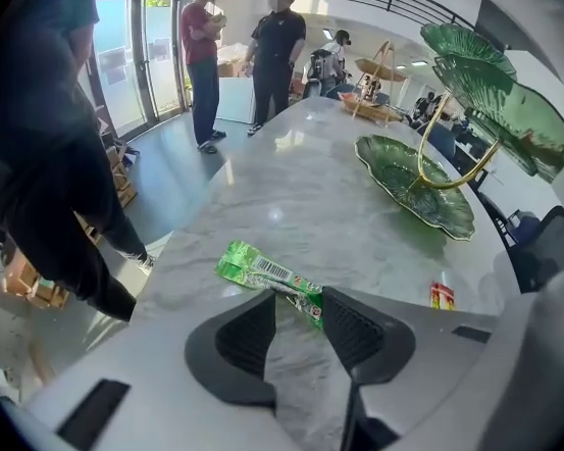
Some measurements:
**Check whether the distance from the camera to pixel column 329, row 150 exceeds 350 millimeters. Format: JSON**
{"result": false}

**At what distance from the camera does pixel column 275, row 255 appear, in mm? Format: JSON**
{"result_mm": 143}

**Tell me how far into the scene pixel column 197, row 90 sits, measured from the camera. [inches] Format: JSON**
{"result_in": 40.6}

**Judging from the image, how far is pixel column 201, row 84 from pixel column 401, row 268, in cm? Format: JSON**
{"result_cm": 179.7}

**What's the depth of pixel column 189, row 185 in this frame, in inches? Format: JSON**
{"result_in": 49.2}

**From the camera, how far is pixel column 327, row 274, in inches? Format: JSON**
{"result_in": 5.2}

